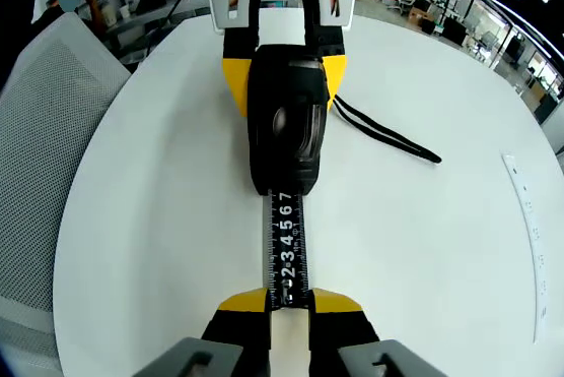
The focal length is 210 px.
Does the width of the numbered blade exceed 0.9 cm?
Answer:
yes
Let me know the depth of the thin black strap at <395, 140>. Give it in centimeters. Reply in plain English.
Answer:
Depth: 18.3 cm.
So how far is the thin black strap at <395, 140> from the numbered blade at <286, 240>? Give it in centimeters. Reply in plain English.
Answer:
Looks like 14.0 cm.
